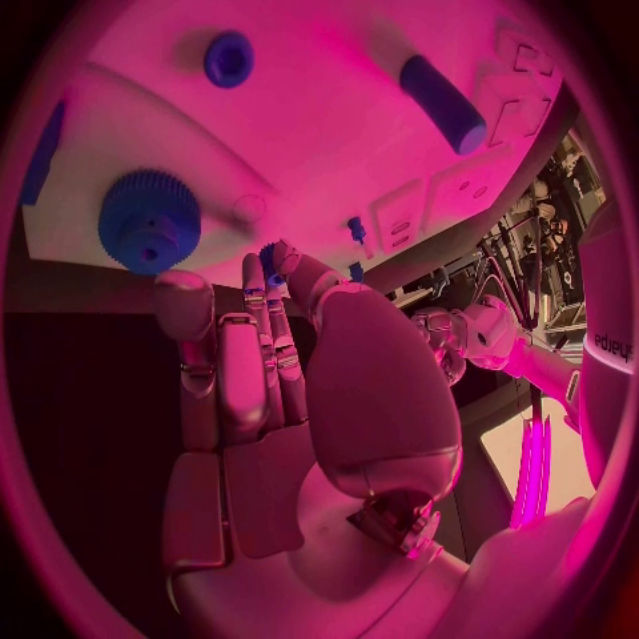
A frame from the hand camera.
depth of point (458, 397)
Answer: about 219 cm
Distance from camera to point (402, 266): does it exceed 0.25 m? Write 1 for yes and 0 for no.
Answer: 1
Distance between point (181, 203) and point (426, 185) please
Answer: about 19 cm
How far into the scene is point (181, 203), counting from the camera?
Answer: about 7 cm
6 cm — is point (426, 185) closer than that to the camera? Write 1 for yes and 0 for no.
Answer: 0
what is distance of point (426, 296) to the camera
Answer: about 140 cm
